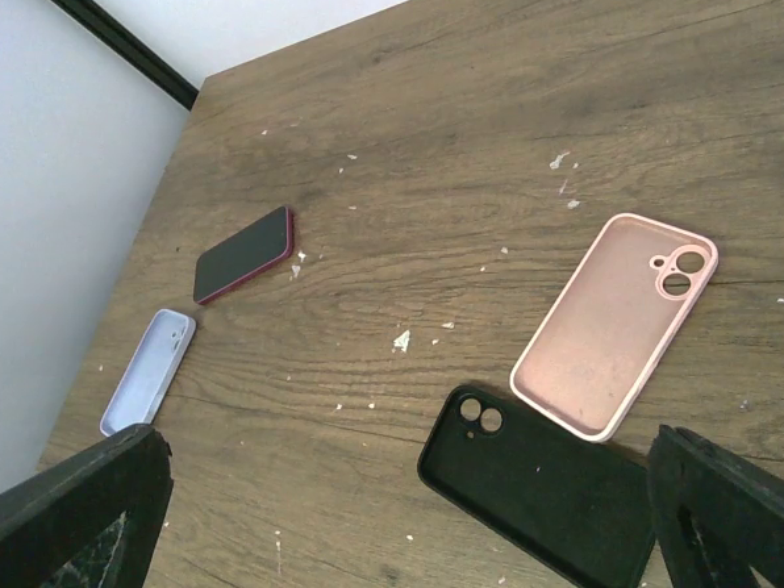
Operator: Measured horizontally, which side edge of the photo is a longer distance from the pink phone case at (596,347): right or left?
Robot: left
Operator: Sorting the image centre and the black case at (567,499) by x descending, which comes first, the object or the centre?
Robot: the object
